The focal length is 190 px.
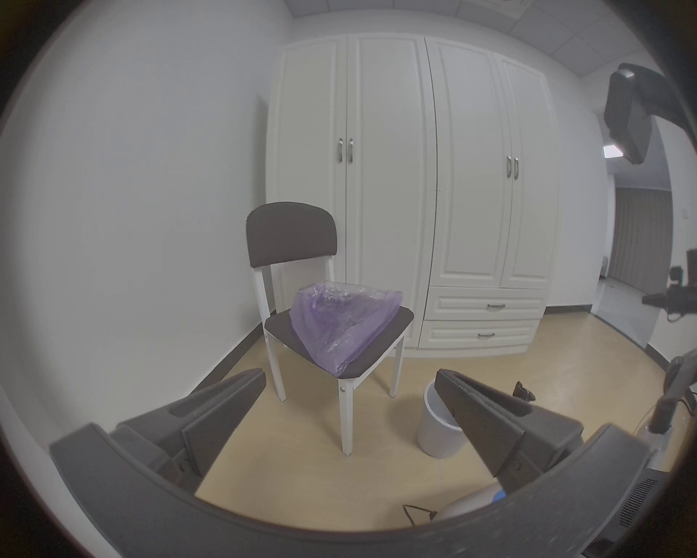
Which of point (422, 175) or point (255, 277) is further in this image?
point (422, 175)

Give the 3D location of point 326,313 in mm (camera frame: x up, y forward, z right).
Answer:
(-96, 528, -63)

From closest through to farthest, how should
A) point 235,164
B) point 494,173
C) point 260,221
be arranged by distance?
point 260,221 → point 494,173 → point 235,164

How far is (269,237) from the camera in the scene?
557 mm

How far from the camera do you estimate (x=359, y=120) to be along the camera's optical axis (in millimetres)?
675

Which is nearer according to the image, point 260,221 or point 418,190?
point 260,221

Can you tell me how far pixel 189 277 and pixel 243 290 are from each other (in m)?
0.39

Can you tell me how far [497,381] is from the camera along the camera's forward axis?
742 mm

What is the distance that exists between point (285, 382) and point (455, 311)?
924 mm

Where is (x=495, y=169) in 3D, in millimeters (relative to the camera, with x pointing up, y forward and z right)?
(508, 649, 677)

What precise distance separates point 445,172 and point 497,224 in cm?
35.1

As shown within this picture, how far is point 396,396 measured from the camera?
2.478 ft

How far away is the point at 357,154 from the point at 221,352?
1.16 m

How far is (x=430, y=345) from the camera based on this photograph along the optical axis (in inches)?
37.68

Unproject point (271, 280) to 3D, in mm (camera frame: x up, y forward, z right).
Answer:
(-7, 1040, -441)

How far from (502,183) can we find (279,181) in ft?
3.48

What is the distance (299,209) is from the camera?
645 mm

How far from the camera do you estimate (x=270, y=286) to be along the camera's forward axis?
1.06 metres

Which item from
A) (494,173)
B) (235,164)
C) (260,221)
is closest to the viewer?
(260,221)

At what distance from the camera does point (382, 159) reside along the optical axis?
0.72m

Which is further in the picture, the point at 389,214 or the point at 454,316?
the point at 454,316

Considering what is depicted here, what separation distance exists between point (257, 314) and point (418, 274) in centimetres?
101.2

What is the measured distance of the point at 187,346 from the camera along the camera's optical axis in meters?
0.62
